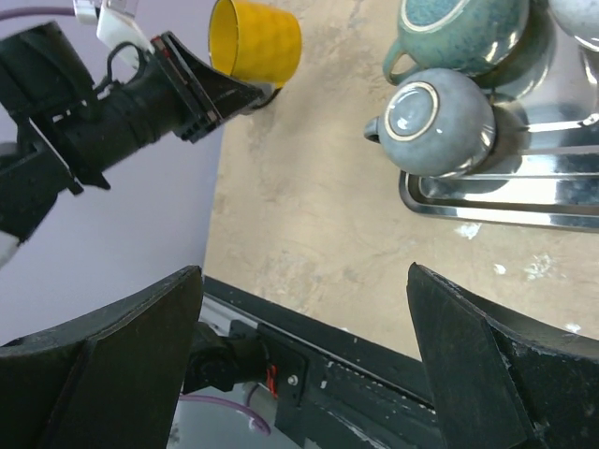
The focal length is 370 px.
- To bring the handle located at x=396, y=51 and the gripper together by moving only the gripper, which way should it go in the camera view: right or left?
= right
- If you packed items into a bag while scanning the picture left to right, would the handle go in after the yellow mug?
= yes
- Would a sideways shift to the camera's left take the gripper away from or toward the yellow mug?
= toward
